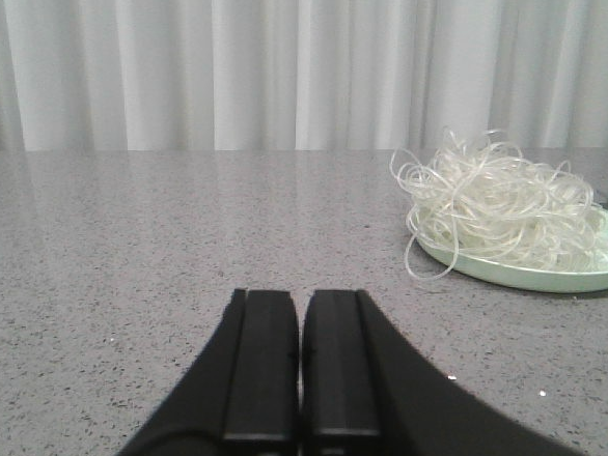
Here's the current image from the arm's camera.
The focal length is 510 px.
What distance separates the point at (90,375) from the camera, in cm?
27.1 centimetres
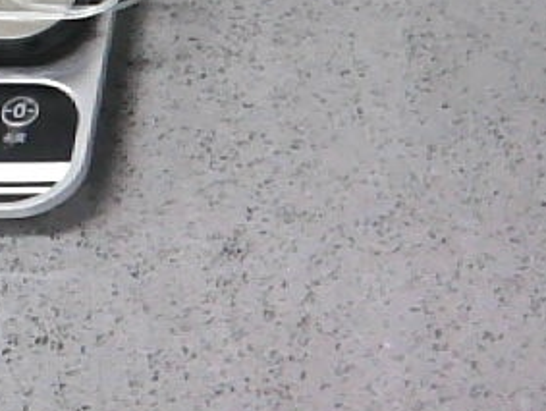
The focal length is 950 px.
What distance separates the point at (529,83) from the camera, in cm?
34.0 centimetres
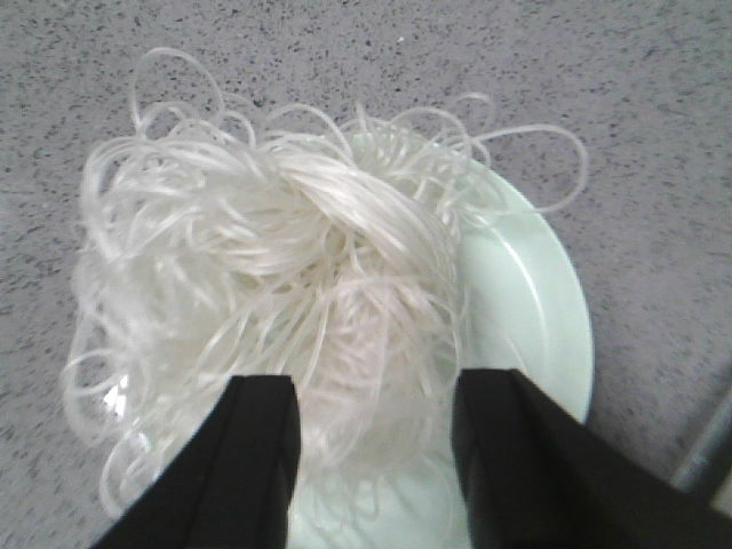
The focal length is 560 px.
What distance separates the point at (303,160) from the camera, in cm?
18.7 centimetres
